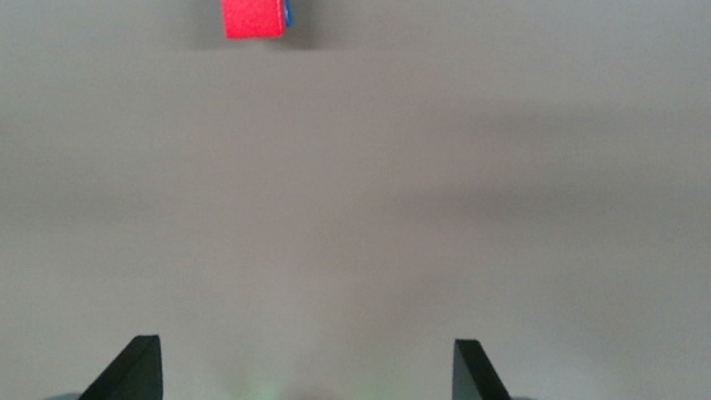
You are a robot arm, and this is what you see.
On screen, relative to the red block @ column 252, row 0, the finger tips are lower.
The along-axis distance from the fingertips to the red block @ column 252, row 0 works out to 27.9 centimetres.
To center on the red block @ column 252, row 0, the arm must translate left.
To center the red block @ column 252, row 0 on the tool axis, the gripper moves 6.5 centimetres left and 17.3 centimetres up.
